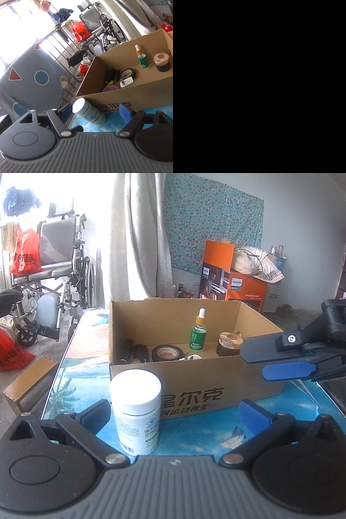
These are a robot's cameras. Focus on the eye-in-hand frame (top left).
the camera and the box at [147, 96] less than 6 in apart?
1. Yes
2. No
2
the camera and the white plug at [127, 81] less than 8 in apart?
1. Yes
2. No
2
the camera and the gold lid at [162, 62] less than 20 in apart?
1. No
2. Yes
2
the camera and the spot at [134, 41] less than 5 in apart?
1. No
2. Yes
1
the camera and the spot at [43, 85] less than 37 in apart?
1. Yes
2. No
2
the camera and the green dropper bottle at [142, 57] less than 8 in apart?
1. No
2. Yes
1
